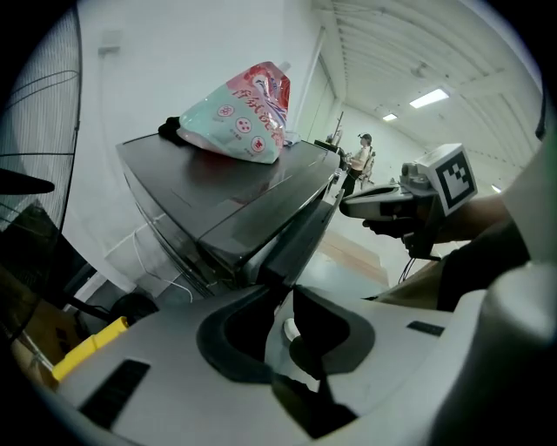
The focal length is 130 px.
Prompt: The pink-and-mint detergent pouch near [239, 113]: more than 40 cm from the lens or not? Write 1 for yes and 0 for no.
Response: 0

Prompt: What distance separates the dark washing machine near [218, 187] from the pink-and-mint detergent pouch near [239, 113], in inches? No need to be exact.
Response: Roughly 5 in.

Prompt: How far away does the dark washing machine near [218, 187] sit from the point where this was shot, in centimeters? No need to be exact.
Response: Roughly 13 cm.

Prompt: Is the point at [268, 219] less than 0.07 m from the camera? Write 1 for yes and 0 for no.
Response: 0

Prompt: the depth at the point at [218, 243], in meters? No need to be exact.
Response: Roughly 0.09 m.

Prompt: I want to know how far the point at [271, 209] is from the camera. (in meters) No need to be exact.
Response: Roughly 0.12 m.

